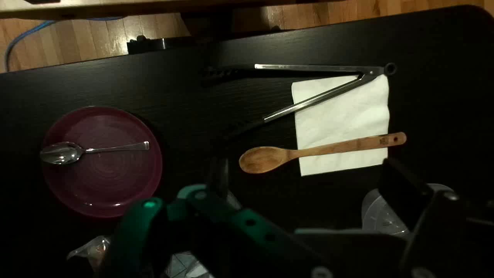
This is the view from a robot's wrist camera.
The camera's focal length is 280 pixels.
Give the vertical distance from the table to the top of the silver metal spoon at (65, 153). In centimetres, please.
approximately 2.9 cm

